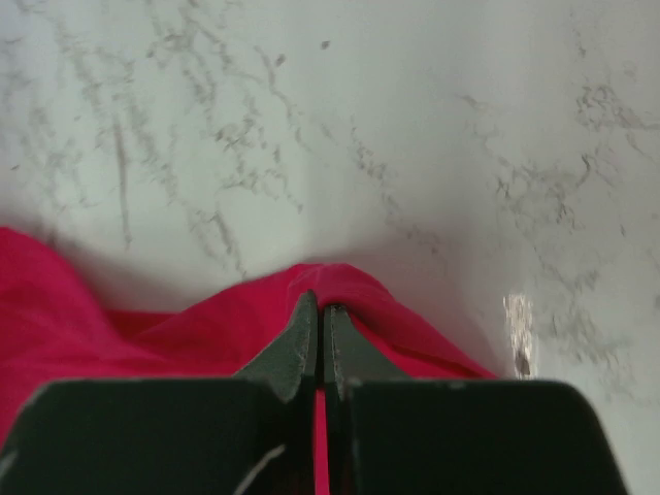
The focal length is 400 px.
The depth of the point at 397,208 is 20.7 centimeters.
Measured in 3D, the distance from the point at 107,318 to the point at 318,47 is 21.5 centimeters.
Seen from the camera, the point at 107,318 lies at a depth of 26.6 centimeters.
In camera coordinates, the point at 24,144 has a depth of 29.6 centimeters.
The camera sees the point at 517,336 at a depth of 19.1 centimeters.
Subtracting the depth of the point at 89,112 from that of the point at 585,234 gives -9.4 centimeters.
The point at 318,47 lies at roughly 21.6 centimeters from the camera.
